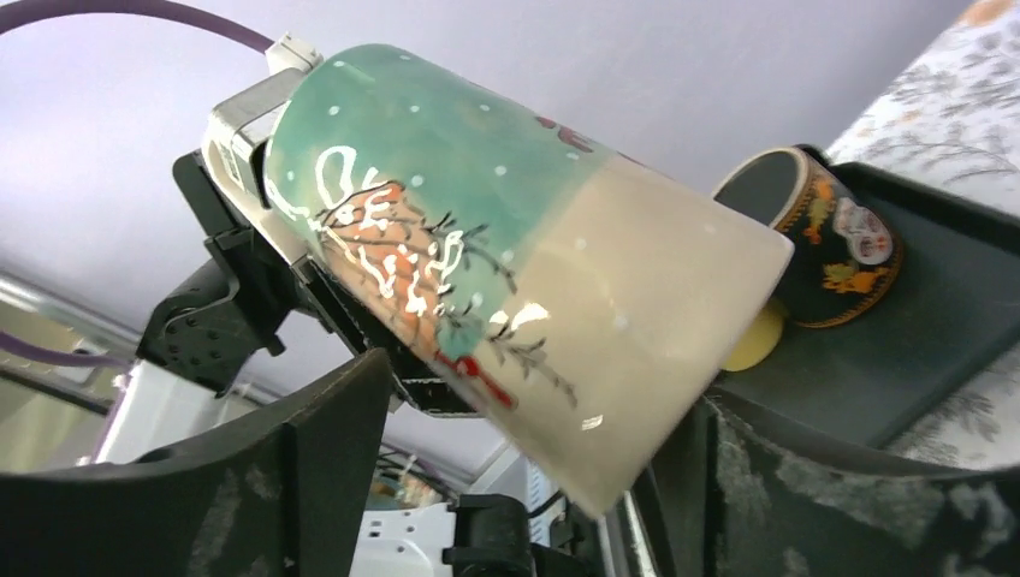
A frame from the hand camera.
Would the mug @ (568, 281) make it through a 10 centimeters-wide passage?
Yes

